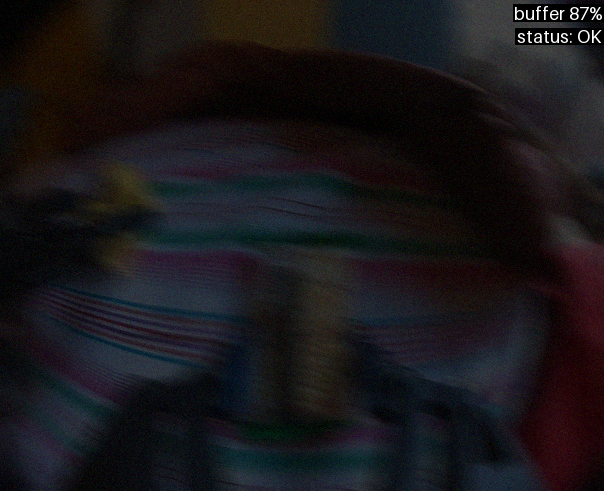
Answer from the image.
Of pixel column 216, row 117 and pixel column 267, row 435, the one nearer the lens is pixel column 267, row 435.
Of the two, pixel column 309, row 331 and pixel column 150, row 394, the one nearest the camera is pixel column 150, row 394.
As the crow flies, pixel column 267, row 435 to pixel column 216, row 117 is 29 cm.
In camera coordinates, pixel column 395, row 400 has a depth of 6 cm.
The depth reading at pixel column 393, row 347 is 12 cm.
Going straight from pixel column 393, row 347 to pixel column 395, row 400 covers 6 cm.
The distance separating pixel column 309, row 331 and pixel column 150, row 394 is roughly 7 cm.
